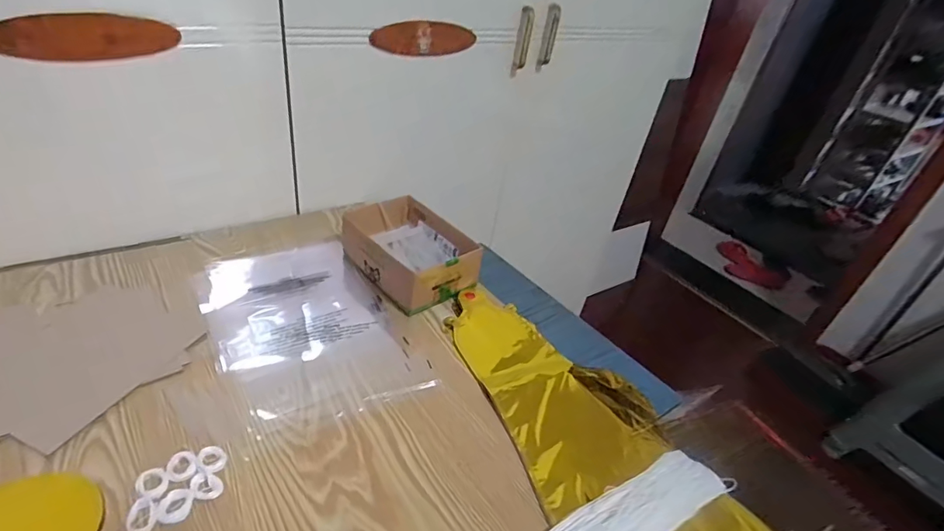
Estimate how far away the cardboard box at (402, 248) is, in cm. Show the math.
Endpoints: (358, 207), (457, 293)
Physical span ≈ 19.0 cm
Span in the image = √((457 − 358)² + (293 − 207)²) = 131 px
Focal length ≈ 470 px
Distance from the camera = focal length × physical span / span in the image = 470 × 19.0 / 131 = 68.2 cm
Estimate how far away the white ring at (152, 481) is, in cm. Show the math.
Endpoints: (134, 483), (169, 483)
Physical span ≈ 3.0 cm
Span in the image = 169 − 134 = 35 px
Distance from the camera = focal length × physical span / span in the image = 470 × 3.0 / 35 = 40.3 cm
